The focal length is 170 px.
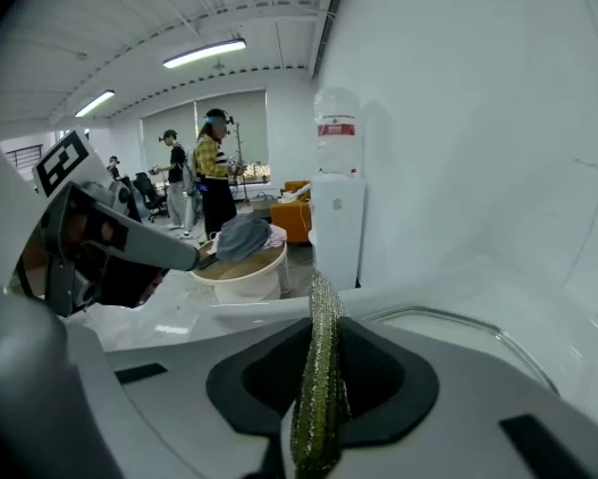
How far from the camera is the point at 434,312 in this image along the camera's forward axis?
0.173m

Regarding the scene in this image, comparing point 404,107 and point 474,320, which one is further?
point 404,107

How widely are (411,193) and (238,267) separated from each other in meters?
0.894

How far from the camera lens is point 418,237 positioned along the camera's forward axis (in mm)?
496

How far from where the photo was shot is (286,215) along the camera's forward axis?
1634 millimetres

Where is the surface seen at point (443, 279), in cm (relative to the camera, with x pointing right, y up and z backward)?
(21.4, -6.3, -20.1)

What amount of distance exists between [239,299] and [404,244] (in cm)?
96.6

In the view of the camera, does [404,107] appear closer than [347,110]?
Yes

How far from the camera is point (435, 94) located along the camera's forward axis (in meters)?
0.303

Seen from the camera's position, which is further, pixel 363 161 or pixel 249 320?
pixel 363 161

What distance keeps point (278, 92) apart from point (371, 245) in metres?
3.913

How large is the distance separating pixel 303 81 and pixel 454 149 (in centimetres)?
406.7

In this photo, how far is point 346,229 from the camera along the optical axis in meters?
0.996

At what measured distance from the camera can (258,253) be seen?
3.395 feet

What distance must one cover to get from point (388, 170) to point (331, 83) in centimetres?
168.8

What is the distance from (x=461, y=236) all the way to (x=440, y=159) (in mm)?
223

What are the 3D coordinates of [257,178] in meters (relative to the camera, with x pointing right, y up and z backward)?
(-1.017, 1.428, -3.951)

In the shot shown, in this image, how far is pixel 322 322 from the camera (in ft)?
0.331

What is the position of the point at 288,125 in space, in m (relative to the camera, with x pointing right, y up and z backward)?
(-0.282, 2.444, -3.309)

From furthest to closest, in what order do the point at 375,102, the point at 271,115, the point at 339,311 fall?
the point at 271,115 > the point at 375,102 > the point at 339,311

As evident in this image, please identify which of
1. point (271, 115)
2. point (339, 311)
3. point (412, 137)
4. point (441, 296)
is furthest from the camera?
point (271, 115)

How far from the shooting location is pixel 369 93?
0.715 m

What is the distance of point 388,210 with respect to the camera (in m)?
0.692
